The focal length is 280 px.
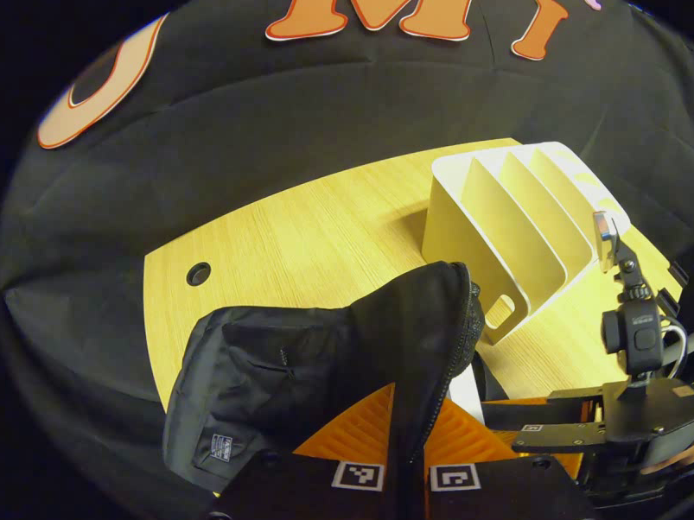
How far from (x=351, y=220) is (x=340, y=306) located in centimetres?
20.1

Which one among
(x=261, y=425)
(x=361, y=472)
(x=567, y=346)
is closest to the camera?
(x=361, y=472)

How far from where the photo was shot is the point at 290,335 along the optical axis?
1.069ft

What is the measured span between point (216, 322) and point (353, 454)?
31.9cm

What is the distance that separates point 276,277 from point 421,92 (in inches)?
19.64

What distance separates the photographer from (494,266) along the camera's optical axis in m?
0.278

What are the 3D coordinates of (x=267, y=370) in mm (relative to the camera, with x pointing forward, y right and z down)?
(304, -103, 147)

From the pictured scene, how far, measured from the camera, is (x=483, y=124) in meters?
0.624

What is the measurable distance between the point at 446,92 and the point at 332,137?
0.278 metres

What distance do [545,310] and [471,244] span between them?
0.706ft

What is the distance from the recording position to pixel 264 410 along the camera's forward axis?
271mm

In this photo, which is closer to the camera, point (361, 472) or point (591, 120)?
point (361, 472)

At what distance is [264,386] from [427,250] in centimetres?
33.5

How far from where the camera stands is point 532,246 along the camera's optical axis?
0.301m

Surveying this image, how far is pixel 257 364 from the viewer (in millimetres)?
308

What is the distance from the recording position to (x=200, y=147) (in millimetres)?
397

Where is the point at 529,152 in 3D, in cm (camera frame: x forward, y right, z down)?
(38.5, 31.2, -23.3)

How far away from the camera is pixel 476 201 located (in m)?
0.382

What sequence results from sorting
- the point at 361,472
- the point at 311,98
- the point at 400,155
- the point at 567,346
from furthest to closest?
1. the point at 400,155
2. the point at 311,98
3. the point at 567,346
4. the point at 361,472

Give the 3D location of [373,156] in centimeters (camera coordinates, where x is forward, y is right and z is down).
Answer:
(61.8, 5.3, -28.0)

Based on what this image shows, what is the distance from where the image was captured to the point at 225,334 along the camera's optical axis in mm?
328

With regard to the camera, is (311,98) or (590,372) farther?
(311,98)
